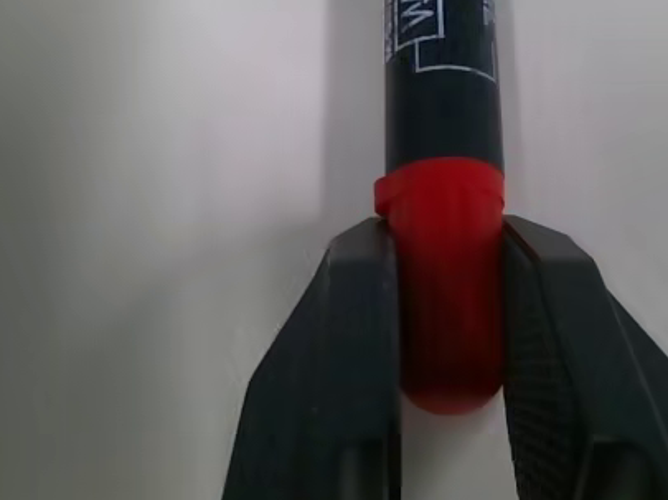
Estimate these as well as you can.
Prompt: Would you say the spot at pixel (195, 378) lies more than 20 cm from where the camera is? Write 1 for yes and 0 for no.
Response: 0

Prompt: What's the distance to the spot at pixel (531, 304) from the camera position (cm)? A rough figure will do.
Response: approx. 7 cm

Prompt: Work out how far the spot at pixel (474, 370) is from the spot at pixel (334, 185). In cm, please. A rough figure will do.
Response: approx. 4 cm

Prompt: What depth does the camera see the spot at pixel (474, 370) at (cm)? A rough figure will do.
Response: approx. 8 cm

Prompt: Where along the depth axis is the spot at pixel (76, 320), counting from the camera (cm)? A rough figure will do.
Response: approx. 11 cm

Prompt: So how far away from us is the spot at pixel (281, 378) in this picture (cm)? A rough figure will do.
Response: approx. 7 cm

